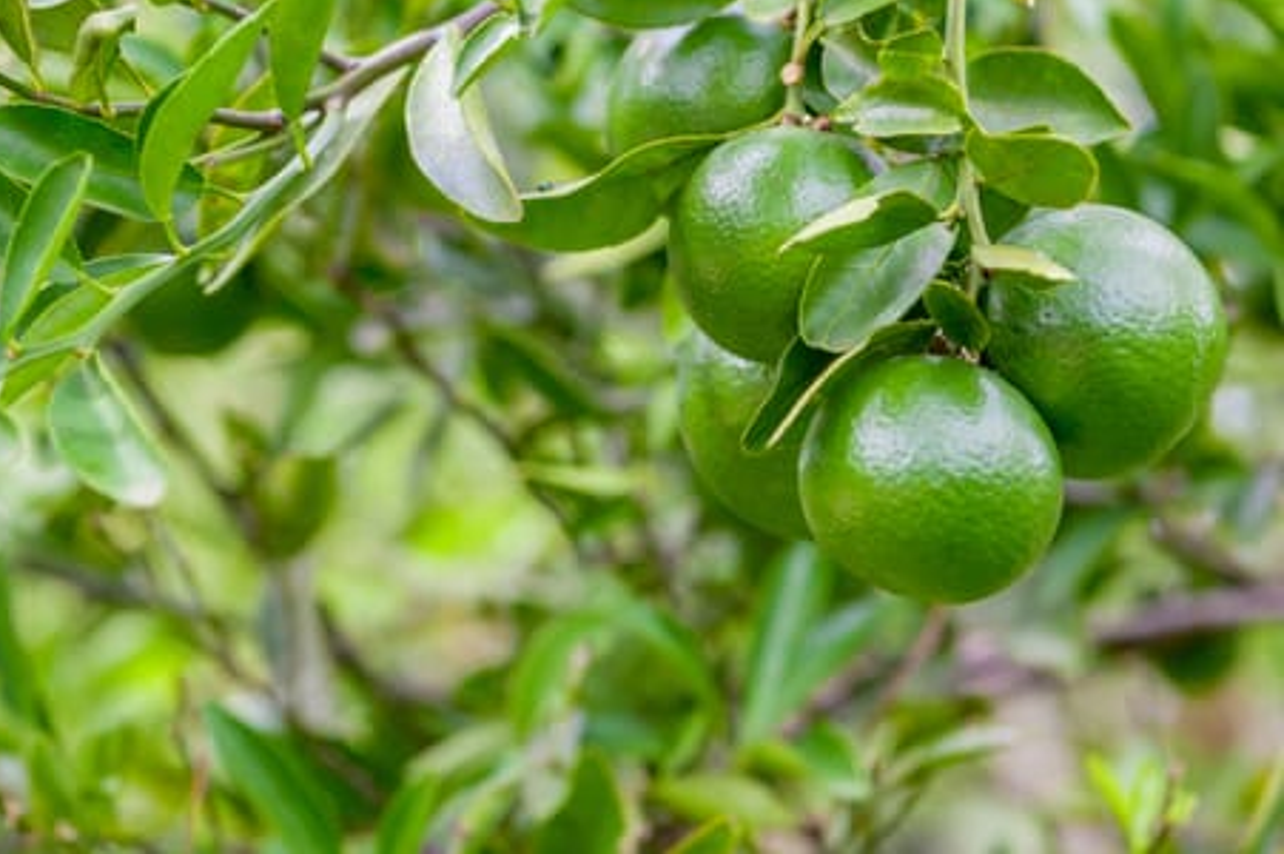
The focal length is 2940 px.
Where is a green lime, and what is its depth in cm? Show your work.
Pixel: (932, 479)
Edge pixels: (807, 434), (1057, 525)
Span in pixels = √((1057 - 807)² + (525 - 434)²) = 266 px
Real span ≈ 5.7 cm
Distance from the camera = focal length · real span / span in pixels = 2940 · 5.7 / 266 = 63.0 cm
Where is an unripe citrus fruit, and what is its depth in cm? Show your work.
Pixel: (1111, 337)
Edge pixels: (1083, 206), (1137, 468)
Span in pixels = √((1137 - 1083)² + (468 - 206)²) = 268 px
Real span ≈ 5.9 cm
Distance from the camera = focal length · real span / span in pixels = 2940 · 5.9 / 268 = 64.7 cm
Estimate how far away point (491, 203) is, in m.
0.65
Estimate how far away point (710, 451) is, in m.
0.69
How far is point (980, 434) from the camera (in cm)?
63.1
